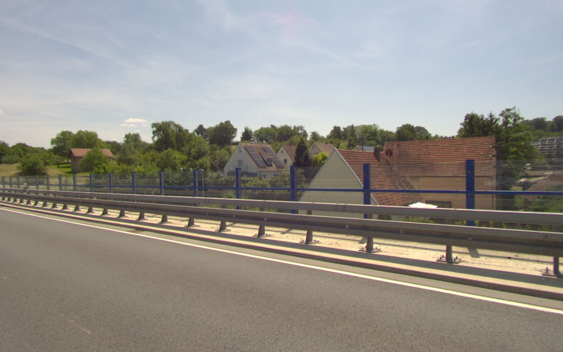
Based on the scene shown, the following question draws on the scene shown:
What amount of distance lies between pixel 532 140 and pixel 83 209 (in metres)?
81.8

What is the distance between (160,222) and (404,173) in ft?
162

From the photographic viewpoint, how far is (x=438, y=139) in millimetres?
55689

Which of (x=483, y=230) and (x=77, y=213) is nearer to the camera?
(x=483, y=230)

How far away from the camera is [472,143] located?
5261 centimetres

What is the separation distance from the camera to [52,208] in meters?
15.9

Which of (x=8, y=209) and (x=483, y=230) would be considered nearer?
(x=483, y=230)

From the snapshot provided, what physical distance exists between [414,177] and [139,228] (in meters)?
50.1

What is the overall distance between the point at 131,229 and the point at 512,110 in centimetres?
8158

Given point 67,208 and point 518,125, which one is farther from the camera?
point 518,125

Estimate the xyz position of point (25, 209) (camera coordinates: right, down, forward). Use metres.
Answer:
(-12.62, 1.61, 16.44)

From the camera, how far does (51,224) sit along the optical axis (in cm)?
1140

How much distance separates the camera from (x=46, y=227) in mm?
10486

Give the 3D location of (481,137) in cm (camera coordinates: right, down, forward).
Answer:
(2853, -535, 5250)

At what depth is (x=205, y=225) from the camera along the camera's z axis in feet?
31.9

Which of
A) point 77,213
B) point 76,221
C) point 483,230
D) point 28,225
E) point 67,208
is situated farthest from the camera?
point 67,208

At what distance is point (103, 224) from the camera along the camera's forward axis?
11.3m

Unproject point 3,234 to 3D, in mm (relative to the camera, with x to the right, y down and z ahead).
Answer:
(-7556, 1554, 9017)

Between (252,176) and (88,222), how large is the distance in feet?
173

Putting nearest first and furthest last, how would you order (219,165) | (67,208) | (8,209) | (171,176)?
(67,208)
(8,209)
(171,176)
(219,165)

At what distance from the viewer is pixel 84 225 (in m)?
11.0

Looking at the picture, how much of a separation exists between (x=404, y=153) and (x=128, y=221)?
2070 inches

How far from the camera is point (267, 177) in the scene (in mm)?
65920
